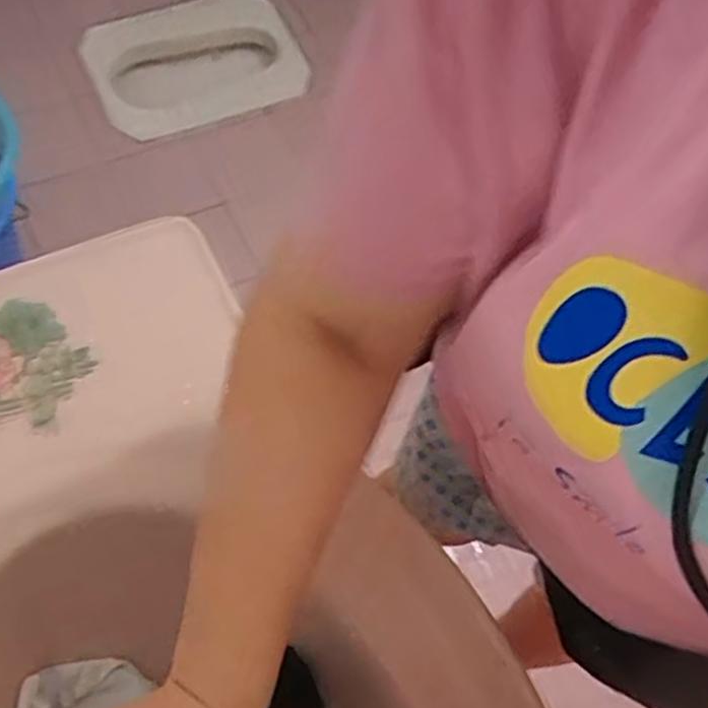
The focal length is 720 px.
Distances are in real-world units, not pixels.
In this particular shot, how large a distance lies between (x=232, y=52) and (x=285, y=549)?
1.605 m

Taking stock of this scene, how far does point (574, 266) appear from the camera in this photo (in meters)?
0.243

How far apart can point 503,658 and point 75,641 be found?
0.975 ft

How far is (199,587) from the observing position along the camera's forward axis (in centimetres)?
35.2

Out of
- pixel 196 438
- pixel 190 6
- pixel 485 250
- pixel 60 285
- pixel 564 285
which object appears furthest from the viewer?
pixel 190 6

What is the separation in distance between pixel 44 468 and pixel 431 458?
0.335 m

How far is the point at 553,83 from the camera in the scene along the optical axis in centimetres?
23.3

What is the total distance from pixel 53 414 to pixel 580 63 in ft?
1.271

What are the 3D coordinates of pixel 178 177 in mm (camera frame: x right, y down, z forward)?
(-365, -347, 1519)

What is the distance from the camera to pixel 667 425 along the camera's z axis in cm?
25.0

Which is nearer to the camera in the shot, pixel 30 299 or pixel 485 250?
pixel 485 250

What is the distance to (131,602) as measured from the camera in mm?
476

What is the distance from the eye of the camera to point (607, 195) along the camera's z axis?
0.762 ft

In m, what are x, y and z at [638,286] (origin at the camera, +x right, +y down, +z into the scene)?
(0.080, -0.017, 0.229)

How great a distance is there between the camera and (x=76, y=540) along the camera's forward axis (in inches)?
17.54

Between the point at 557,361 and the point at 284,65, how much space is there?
1626 millimetres

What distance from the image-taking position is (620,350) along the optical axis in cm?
24.2

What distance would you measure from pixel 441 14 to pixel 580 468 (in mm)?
160

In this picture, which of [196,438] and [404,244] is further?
[196,438]

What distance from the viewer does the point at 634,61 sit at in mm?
219

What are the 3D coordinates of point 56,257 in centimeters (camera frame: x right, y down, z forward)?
(-22.3, -7.0, 53.3)

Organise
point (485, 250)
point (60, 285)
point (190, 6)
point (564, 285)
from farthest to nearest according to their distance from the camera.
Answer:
point (190, 6) → point (60, 285) → point (485, 250) → point (564, 285)
